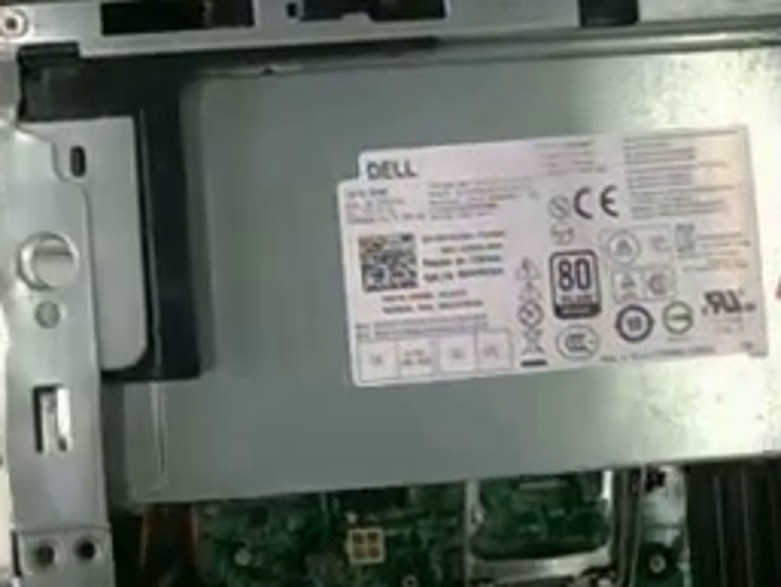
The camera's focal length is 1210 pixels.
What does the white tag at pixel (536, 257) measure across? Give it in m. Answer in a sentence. The white tag at pixel (536, 257) is approximately 0.04 metres in width.
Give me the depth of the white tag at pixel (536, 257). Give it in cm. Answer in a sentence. The white tag at pixel (536, 257) is at a depth of 22 centimetres.
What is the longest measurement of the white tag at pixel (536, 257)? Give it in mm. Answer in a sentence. In the real world, the longest dimension of the white tag at pixel (536, 257) is about 76 millimetres.
